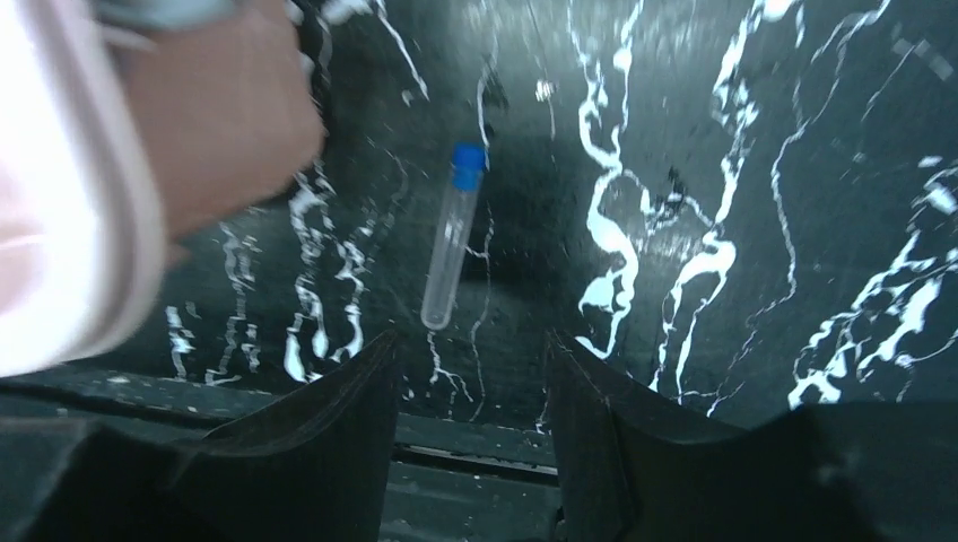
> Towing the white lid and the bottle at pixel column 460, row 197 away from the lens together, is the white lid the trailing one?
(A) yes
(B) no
(A)
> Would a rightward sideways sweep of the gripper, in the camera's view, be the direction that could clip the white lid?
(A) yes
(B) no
(B)
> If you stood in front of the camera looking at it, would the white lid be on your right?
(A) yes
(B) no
(A)
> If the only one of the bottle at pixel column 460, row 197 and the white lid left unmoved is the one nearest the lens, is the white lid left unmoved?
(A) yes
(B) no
(A)
